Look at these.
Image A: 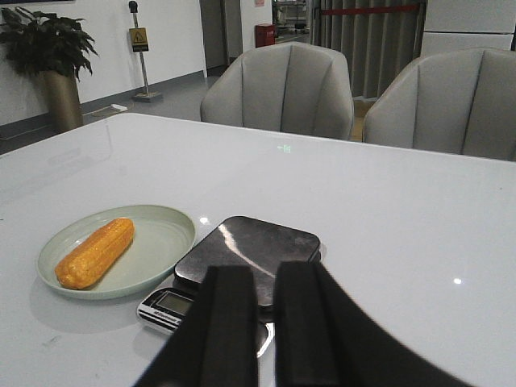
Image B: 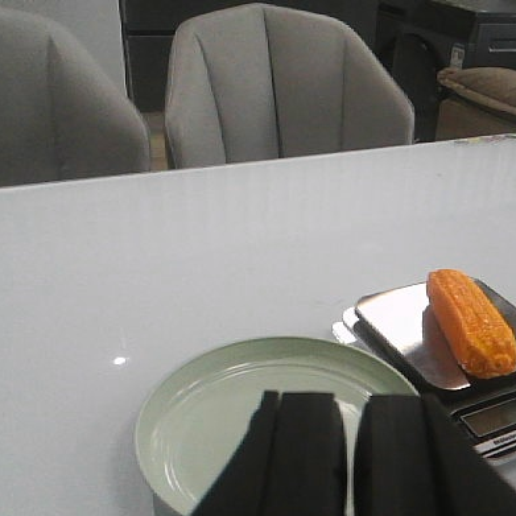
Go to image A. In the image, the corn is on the left.
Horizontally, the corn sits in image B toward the right.
